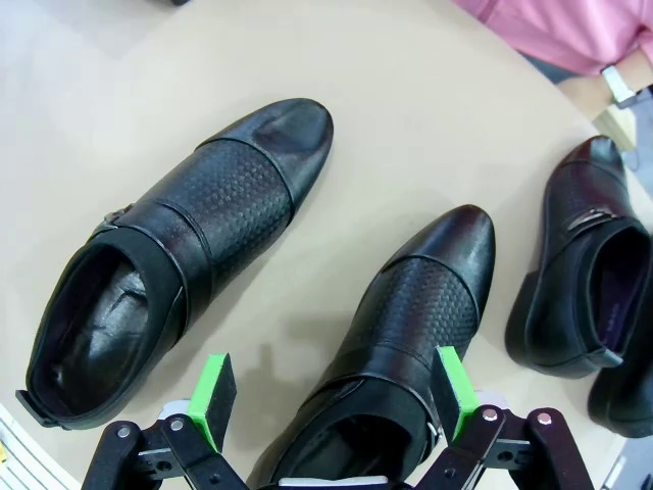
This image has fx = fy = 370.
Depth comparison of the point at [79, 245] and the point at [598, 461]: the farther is the point at [598, 461].
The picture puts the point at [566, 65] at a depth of 323 mm.
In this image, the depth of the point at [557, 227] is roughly 261 mm.
